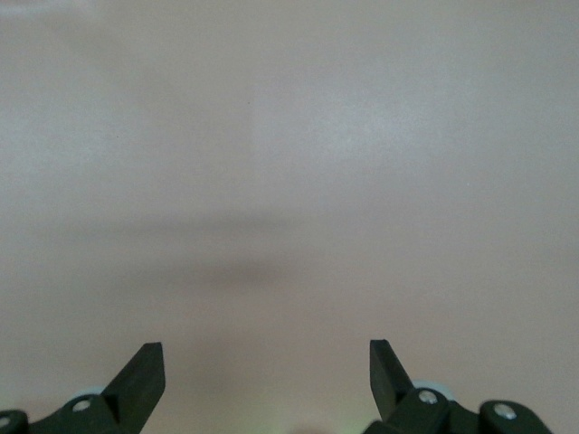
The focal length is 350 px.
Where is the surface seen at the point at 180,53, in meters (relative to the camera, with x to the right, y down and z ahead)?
(-0.198, -0.293, 0.619)

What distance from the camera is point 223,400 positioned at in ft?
2.340

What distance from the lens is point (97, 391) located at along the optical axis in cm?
72.8

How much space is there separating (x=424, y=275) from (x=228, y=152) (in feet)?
1.416

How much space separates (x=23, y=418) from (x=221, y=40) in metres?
0.635

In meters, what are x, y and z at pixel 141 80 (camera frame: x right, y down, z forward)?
(-0.271, -0.250, 0.628)

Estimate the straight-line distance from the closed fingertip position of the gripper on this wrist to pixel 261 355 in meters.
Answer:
0.576

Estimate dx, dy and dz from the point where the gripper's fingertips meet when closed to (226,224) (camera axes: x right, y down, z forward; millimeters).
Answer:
(-111, -48, 496)

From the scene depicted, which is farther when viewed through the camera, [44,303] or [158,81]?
[44,303]

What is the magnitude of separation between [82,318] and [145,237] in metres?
0.220

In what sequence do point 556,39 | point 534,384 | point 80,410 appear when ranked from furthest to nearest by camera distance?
point 534,384 > point 556,39 > point 80,410

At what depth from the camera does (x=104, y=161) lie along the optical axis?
65.3 cm

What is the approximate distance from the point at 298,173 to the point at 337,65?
19.9cm

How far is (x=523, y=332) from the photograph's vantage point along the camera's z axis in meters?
0.665

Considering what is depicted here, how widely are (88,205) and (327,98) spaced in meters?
0.494

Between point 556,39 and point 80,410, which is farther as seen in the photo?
point 556,39

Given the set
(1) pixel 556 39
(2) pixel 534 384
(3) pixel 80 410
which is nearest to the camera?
(3) pixel 80 410

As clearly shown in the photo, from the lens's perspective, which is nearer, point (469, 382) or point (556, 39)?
point (556, 39)

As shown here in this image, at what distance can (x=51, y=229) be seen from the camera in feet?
2.220

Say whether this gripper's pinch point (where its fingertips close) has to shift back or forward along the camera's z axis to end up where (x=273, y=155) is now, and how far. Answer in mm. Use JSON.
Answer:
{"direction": "forward", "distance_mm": 474}

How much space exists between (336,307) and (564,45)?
23.84 inches

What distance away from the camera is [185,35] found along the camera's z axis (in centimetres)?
61.4

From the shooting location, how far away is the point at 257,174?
64.3cm

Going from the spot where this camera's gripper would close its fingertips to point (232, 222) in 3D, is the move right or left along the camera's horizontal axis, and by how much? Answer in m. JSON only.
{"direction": "left", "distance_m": 0.099}

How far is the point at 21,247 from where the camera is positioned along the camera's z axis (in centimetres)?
68.4

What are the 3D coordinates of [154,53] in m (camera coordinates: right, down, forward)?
(-0.245, -0.294, 0.620)

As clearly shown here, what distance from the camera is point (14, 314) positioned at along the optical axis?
2.316 ft
